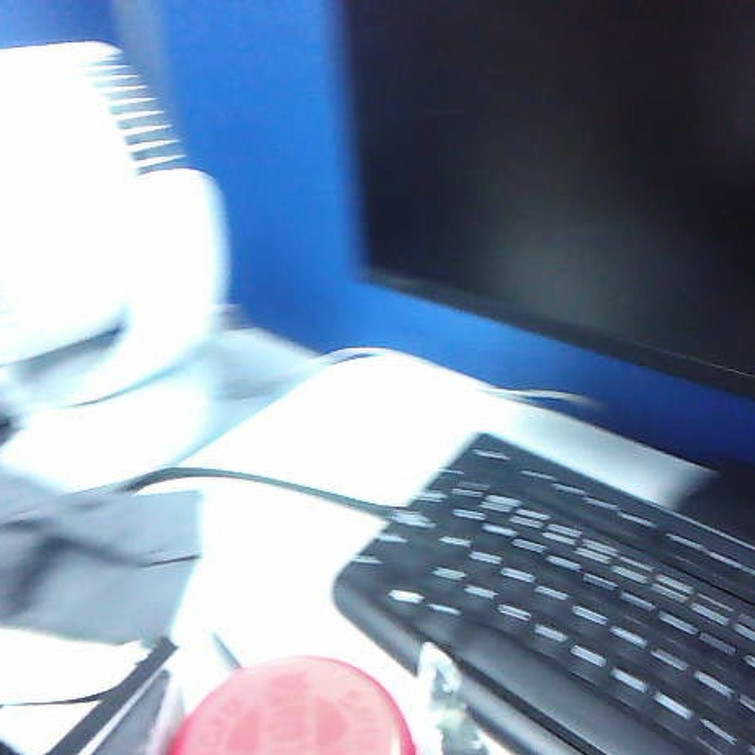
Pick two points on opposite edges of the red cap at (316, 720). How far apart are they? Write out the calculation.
Real span ≈ 2.6 cm
Opposite edges: (187, 720), (402, 720)
Apparent span = 402 - 187 = 215 px
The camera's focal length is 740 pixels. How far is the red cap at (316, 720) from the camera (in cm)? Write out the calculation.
Distance = focal length * real span / apparent span = 740 * 2.6 / 215 = 8.9 cm
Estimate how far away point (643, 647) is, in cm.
33.7
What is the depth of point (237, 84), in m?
0.643
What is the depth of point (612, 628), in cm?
34.6
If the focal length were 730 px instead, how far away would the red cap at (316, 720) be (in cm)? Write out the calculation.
Distance = focal length * real span / apparent span = 730 * 2.6 / 215 = 8.8 cm
